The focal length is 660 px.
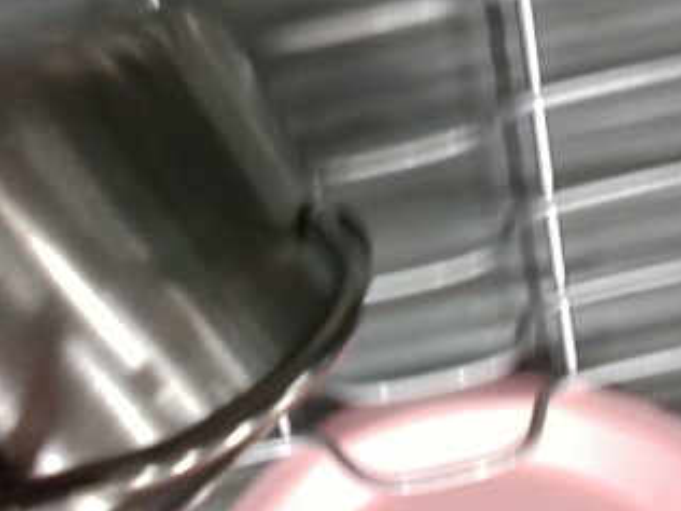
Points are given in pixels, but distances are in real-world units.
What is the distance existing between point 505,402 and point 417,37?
0.362 feet

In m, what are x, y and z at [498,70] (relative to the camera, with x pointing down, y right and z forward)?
(-0.054, 0.046, 0.191)

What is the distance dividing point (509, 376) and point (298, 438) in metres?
0.070

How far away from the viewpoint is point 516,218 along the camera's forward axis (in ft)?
0.668

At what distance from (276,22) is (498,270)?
0.101m

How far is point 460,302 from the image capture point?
0.212 m

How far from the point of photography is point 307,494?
7.72 inches

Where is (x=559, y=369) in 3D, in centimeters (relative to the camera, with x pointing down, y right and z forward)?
(3.8, 7.2, 21.8)

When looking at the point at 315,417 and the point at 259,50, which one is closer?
the point at 259,50

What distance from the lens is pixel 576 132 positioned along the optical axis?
0.195 metres

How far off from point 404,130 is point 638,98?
69mm

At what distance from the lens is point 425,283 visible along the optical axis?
0.685ft

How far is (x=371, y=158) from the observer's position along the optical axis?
19.8 cm

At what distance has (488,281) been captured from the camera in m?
0.210

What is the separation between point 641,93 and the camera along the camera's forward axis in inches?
7.52

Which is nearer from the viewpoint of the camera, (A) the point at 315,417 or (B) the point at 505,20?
(B) the point at 505,20

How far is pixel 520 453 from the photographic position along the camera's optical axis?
180 mm

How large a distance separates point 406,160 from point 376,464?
92mm

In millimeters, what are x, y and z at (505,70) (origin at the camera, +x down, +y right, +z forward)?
(-54, 48, 191)

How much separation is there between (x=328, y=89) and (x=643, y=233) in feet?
0.352
